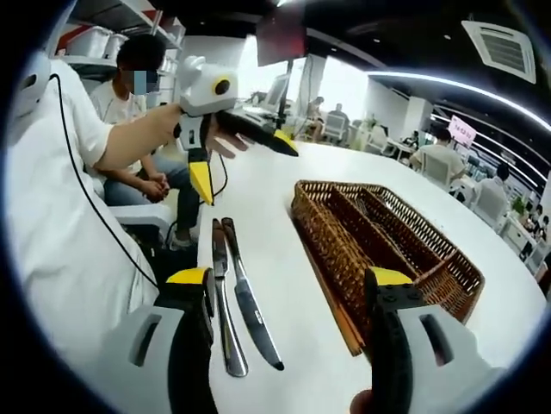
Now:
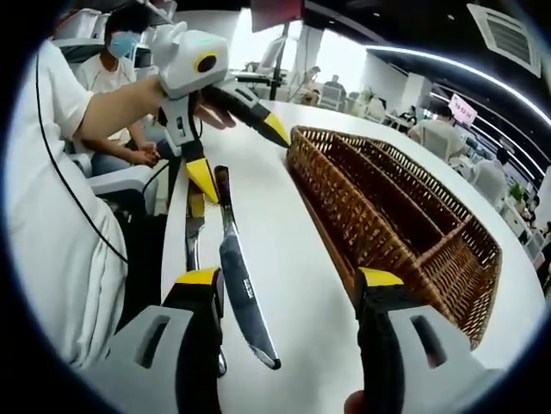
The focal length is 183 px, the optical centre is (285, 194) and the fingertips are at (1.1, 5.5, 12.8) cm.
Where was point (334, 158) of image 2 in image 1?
[333, 205]
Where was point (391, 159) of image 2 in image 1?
[383, 205]
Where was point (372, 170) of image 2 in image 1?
[363, 221]
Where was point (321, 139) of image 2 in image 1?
[321, 189]
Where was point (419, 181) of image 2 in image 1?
[408, 223]
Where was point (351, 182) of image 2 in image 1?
[344, 234]
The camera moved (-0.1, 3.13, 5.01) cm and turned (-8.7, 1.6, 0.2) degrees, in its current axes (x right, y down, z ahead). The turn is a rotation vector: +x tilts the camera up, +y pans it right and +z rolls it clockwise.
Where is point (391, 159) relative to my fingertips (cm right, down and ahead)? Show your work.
Same point in image 1: (383, 205)
Lens distortion: too large to triangulate
Depth by eye ≈ 27.7 cm
Right of the camera ≈ 18.4 cm
Down from the camera ≈ -6.0 cm
From the fingertips = (right, down, depth) − fingertips = (18.4, -6.0, 27.7) − (1.1, 5.5, 12.8) = (17.3, -11.5, 14.9) cm
Between the fingers? no
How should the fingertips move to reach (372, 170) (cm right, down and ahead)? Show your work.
Same point in image 1: (363, 221)
Lens distortion: too large to triangulate
Depth by eye ≈ 22.7 cm
Right of the camera ≈ 11.8 cm
Down from the camera ≈ -3.3 cm
From the fingertips = (right, down, depth) − fingertips = (11.8, -3.3, 22.7) − (1.1, 5.5, 12.8) = (10.7, -8.8, 9.9) cm
Between the fingers? no
